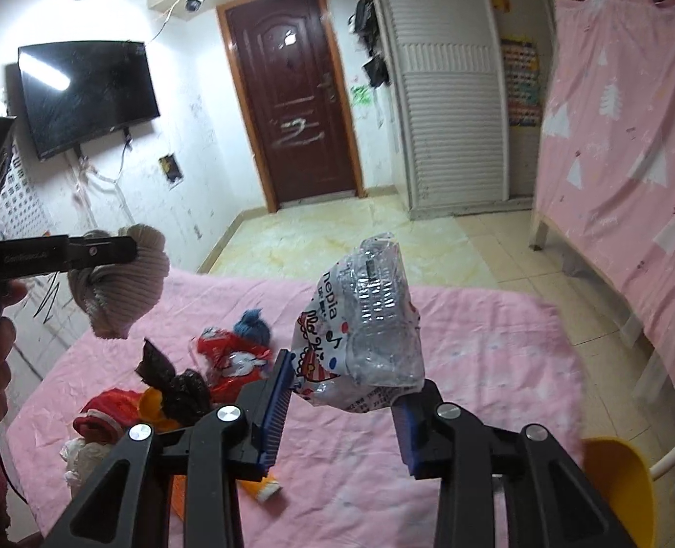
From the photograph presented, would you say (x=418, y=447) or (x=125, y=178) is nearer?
(x=418, y=447)

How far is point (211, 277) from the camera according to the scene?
382 mm

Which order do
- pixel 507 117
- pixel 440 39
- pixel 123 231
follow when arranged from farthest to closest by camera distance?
pixel 507 117 > pixel 440 39 > pixel 123 231

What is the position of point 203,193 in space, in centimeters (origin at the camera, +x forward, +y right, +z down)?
(206.7, -101.4, -61.5)

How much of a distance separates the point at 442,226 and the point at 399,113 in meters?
0.809

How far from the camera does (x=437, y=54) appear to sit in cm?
142.1

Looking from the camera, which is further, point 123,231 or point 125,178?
point 125,178

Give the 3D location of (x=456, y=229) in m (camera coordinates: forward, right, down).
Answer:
(1.875, 0.787, -0.299)

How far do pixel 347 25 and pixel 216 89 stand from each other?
119.2 centimetres

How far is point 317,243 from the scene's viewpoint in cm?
205.4

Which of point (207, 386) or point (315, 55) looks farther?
point (315, 55)

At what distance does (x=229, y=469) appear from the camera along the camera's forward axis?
0.195 ft

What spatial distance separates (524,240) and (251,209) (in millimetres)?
2305

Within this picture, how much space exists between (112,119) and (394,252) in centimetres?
160.9

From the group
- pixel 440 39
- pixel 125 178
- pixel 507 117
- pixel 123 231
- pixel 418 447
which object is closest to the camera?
pixel 418 447

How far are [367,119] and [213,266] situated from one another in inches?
66.11

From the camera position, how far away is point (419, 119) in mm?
1682

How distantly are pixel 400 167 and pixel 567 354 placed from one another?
2025 mm

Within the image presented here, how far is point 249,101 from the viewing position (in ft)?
7.074

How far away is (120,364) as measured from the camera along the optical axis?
0.266 m

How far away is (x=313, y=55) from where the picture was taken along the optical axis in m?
1.955

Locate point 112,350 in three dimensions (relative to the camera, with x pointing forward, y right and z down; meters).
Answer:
(0.288, -0.281, 0.093)

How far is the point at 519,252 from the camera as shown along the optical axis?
155.3 centimetres
